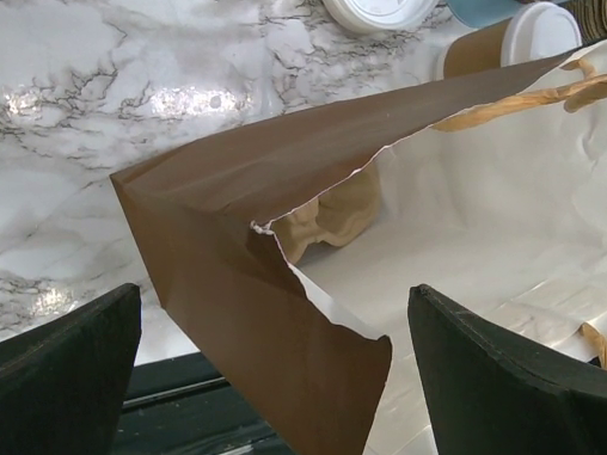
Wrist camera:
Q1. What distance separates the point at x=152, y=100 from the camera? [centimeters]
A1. approximately 35.0 cm

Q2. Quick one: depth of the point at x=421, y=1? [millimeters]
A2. approximately 404 mm

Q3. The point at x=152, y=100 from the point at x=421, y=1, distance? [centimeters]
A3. approximately 24.3 cm

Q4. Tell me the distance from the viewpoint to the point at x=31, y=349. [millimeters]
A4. approximately 90 mm

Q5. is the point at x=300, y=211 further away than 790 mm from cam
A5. no

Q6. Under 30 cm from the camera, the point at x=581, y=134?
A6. yes

